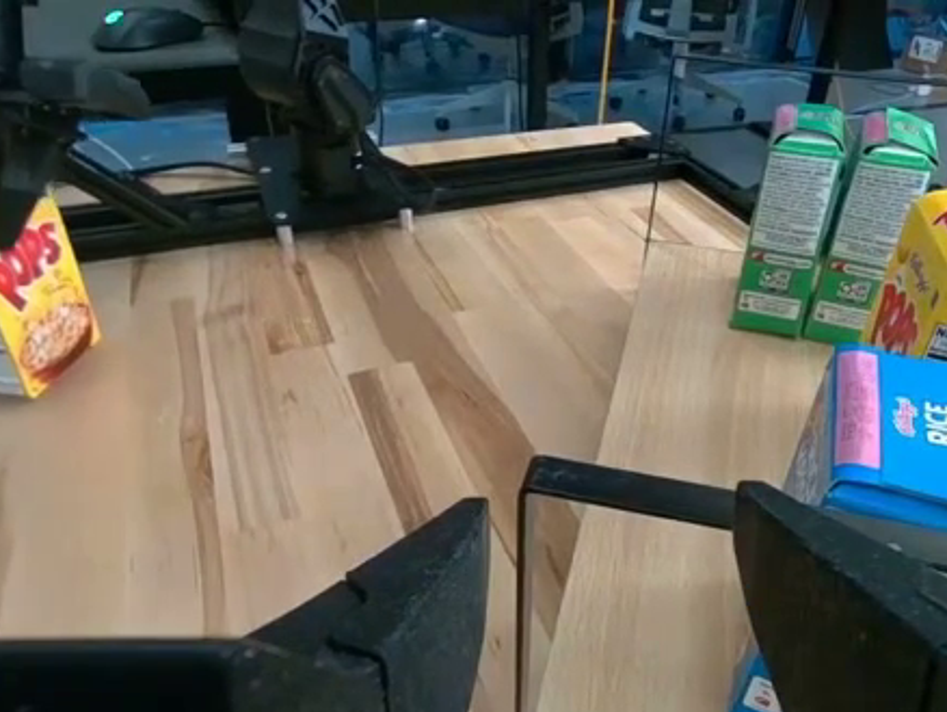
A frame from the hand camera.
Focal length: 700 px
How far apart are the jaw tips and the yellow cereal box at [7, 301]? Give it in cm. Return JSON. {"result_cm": 44.8}
